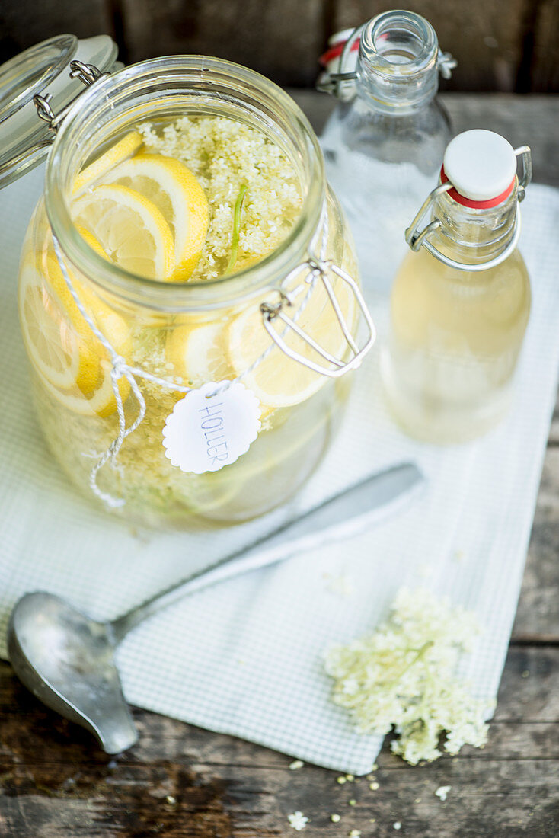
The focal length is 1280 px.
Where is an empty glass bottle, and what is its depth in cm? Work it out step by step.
Position in the image: (385, 134)
Edge pixels: (373, 287), (395, 11)
Apparent span = √((395 - 373)² + (287 - 11)²) = 277 px
True span ≈ 12.5 cm
Distance from the camera = focal length · true span / apparent span = 1280 · 12.5 / 277 = 57.8 cm
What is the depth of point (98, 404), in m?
0.496
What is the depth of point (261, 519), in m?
0.599
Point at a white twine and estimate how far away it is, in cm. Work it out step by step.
Position in the image: (138, 372)
Edge pixels: (91, 472), (327, 241)
Apparent span = √((327 - 91)² + (472 - 241)²) = 330 px
True span ≈ 12.2 cm
Distance from the camera = focal length · true span / apparent span = 1280 · 12.2 / 330 = 47.3 cm
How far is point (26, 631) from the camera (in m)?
0.555
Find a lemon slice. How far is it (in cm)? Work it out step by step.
Position in the image: (72, 340)
Edge pixels: (42, 254), (100, 415)
Apparent span = √((100 - 42)² + (415 - 254)²) = 171 px
True span ≈ 6.5 cm
Distance from the camera = focal length · true span / apparent span = 1280 · 6.5 / 171 = 48.7 cm
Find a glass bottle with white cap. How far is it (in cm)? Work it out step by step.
Position in the image: (461, 295)
Edge pixels: (436, 442), (487, 132)
Apparent span = √((487 - 436)² + (442 - 132)²) = 314 px
True span ≈ 13.6 cm
Distance from the camera = focal length · true span / apparent span = 1280 · 13.6 / 314 = 55.4 cm
